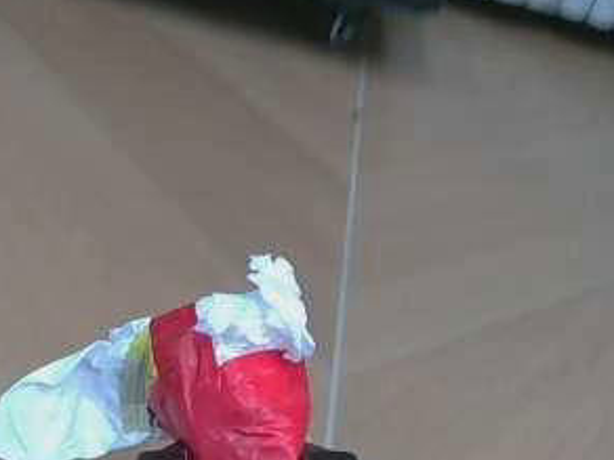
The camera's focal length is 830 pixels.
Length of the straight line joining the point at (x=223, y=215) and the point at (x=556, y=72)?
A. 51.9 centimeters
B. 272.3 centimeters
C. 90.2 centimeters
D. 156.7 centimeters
A. 51.9 centimeters
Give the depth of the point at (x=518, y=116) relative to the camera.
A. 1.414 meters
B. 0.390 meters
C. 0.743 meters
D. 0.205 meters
C. 0.743 meters
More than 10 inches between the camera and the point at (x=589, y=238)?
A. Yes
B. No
A. Yes
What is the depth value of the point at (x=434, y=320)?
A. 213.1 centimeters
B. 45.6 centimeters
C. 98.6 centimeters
B. 45.6 centimeters
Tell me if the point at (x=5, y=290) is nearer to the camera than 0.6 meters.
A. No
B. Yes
B. Yes
